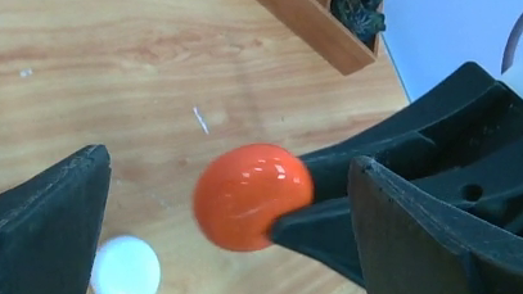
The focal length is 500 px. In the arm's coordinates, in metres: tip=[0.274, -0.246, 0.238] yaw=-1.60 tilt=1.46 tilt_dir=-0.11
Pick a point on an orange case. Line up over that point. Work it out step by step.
Orange case: pixel (252, 195)
Where the gripper would land: (0, 284)
Gap right in the picture ≈ 0.036 m
Gap up in the picture ≈ 0.007 m
Picture right, in the arm's axes = (cos(yaw), sin(yaw)) = (cos(-1.60), sin(-1.60)) = (-0.029, -1.000)
Picture up, in the arm's axes = (-sin(yaw), cos(yaw)) = (1.000, -0.029)
Move = gap right · picture right + gap up · picture up = 0.036 · (-0.029, -1.000) + 0.007 · (1.000, -0.029) = (0.006, -0.036) m
New position = tip + move = (0.274, -0.246) + (0.006, -0.036) = (0.280, -0.282) m
Distance to move = √(0.006² + (-0.036)²) = 0.036 m
Lined up before the move (within 0.02 m)? 0.036 ≥ 0.02, so no
